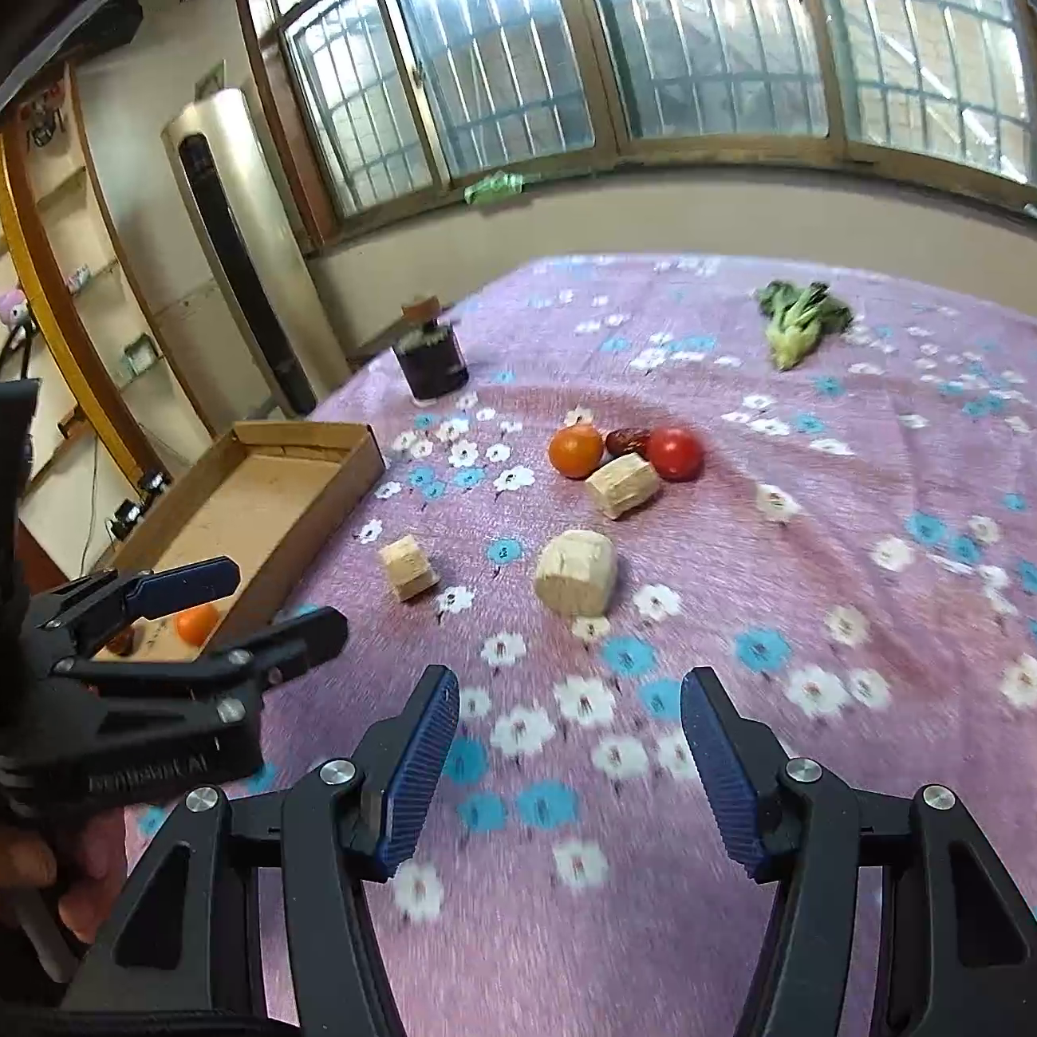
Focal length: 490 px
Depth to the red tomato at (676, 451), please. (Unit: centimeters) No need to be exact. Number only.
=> 26
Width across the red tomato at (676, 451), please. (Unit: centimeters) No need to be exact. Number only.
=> 3
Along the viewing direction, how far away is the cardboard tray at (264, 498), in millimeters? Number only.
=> 353
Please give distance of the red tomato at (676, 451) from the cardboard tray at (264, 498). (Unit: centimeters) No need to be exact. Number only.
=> 33
